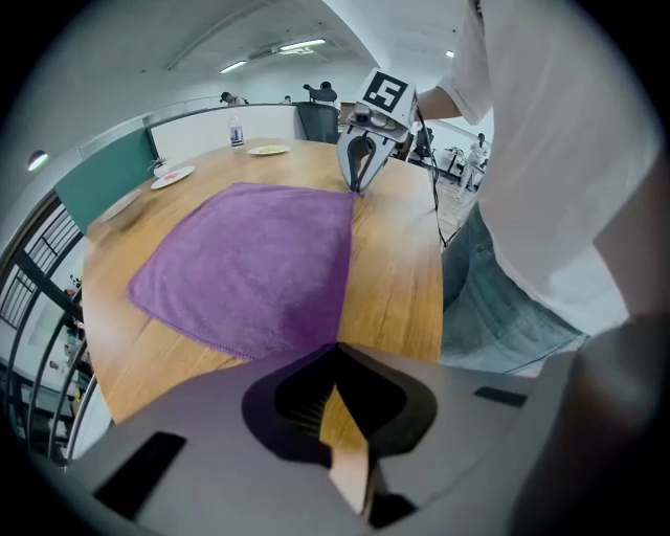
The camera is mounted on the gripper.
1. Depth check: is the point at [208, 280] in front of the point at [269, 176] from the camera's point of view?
Yes.
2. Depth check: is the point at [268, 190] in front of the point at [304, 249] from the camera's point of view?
No.
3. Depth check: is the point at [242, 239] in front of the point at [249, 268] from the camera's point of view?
No.
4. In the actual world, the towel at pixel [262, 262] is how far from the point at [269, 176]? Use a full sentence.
Between the towel at pixel [262, 262] and the point at [269, 176], the distance is 27.6 cm.
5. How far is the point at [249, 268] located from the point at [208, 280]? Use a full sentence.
Between the point at [249, 268] and the point at [208, 280], the distance is 4.7 cm.
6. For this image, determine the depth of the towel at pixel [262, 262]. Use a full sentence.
The towel at pixel [262, 262] is at a depth of 16.5 cm.
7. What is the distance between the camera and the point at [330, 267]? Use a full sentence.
The camera depth at the point at [330, 267] is 17.1 cm.
